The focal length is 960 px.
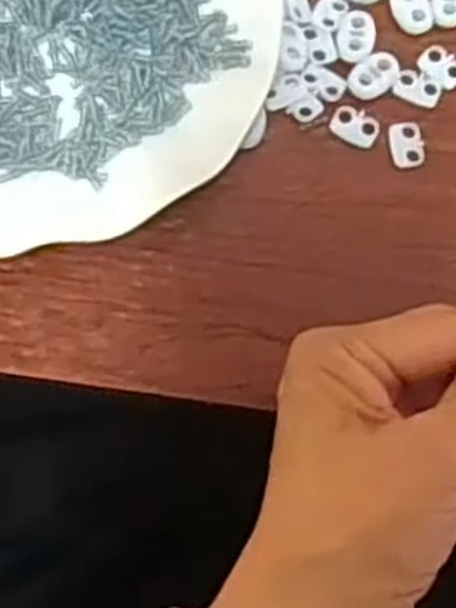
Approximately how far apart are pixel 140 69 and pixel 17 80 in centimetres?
4.9

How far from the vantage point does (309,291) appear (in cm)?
36.9

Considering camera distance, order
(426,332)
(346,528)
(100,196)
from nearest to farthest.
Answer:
(346,528) < (426,332) < (100,196)

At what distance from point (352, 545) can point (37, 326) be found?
15.9cm

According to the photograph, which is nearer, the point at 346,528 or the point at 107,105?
the point at 346,528

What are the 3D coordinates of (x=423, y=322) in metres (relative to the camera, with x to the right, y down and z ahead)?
(0.057, 0.005, 0.285)

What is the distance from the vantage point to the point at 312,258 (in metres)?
0.371

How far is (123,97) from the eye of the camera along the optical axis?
372 mm

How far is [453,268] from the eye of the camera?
1.223 ft

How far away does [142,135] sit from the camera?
365 mm

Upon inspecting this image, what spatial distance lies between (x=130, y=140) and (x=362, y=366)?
139mm

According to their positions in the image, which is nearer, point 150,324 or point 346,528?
point 346,528

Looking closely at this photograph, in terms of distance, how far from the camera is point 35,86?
37.5 cm

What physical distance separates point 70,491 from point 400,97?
25.8cm

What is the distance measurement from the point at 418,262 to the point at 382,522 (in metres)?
0.145

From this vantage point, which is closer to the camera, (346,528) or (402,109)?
(346,528)

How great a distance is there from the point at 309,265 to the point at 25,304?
0.109 metres

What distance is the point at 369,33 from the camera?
38.8 cm

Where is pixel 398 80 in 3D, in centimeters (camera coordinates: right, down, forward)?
(6.8, -9.0, 38.8)

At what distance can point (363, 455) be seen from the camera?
259 mm

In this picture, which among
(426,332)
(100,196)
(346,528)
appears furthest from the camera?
(100,196)

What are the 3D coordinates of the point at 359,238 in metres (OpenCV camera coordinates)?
(0.050, -0.026, 0.374)

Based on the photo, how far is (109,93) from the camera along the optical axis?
373mm
